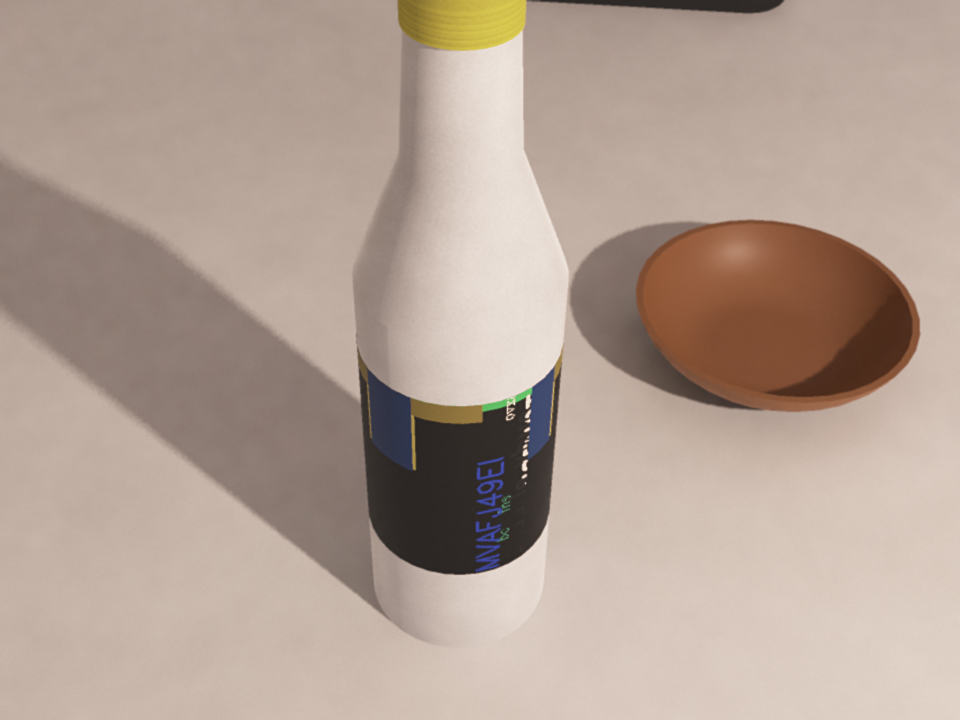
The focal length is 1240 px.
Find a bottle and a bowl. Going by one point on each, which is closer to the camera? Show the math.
Bottle: pixel (460, 336), depth ≈ 32.1 cm
Bowl: pixel (777, 314), depth ≈ 53.8 cm
Comparison: 32.1 < 53.8
Closer to the camera: bottle
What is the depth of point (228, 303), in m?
0.54
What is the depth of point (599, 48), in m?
0.71
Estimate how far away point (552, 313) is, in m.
0.33
